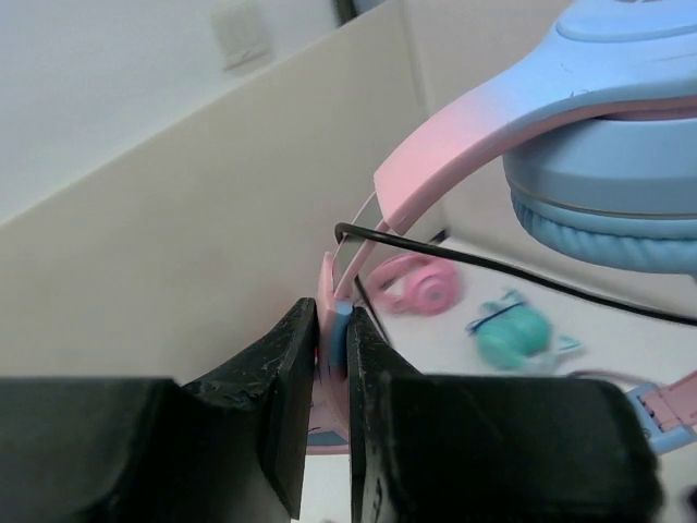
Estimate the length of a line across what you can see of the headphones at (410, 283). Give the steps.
True size ≈ 20.9 cm
Opposite edges: (367, 281), (460, 286)
Apparent size = √((460 − 367)² + (286 − 281)²) = 93 px
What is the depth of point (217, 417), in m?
0.045
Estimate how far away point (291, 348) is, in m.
0.103
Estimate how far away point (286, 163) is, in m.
0.758
